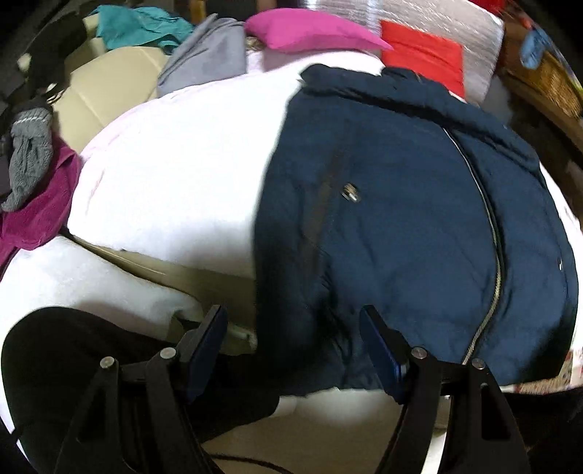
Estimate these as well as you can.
1. In terms of depth, which comes first from the camera: the surface at x=195, y=118 or the surface at x=390, y=283?
surface at x=390, y=283
2. In terms of depth, which comes first from the camera: the surface at x=151, y=365 or the surface at x=435, y=180?
surface at x=151, y=365
3. In terms of depth, which comes first from the camera: the surface at x=149, y=293 or the surface at x=464, y=254?
surface at x=464, y=254
4. camera to the surface at x=293, y=251 distance pls
(Unit: cm) A rough figure will do. Number only.
16
